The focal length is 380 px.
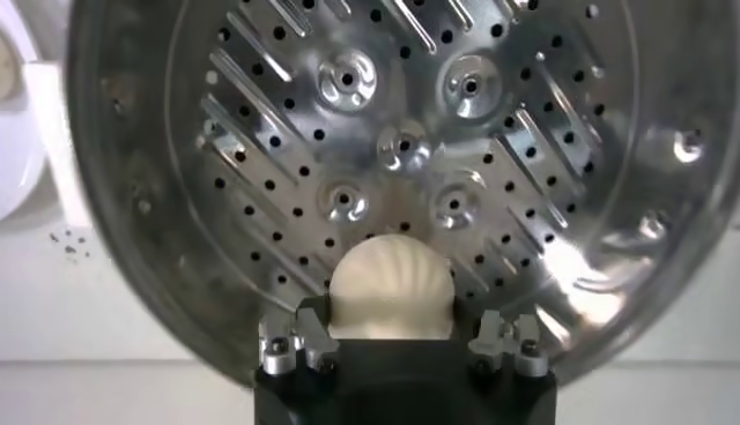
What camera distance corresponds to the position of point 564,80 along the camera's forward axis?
0.224 m

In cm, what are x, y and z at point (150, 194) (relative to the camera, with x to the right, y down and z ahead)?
(-12.1, -1.1, 20.4)

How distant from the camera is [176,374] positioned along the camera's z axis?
456mm

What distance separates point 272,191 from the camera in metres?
0.246

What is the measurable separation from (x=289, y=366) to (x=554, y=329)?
178 millimetres

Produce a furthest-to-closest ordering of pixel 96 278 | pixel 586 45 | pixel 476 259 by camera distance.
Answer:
pixel 96 278 → pixel 476 259 → pixel 586 45

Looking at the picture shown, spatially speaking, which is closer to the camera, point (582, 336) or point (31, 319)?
point (582, 336)

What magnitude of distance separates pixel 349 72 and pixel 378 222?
9.6cm

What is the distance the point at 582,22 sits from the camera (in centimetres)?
21.2

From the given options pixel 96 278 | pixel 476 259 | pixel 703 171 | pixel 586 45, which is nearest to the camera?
pixel 703 171

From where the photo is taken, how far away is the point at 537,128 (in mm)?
233

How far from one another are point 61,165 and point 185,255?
0.074 metres

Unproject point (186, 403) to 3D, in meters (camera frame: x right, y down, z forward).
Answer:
(-0.209, 0.211, 0.418)

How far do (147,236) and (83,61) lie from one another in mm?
84

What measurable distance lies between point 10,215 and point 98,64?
1.218 ft

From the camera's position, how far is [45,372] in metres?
0.461

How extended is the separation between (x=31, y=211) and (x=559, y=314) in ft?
1.676

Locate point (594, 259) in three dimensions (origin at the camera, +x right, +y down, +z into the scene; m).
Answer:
(0.143, 0.029, 0.243)

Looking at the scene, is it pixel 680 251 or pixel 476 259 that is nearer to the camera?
pixel 680 251

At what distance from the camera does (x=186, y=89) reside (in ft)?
0.704

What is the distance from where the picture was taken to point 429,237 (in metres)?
0.256

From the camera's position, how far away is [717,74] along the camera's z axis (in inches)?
6.90
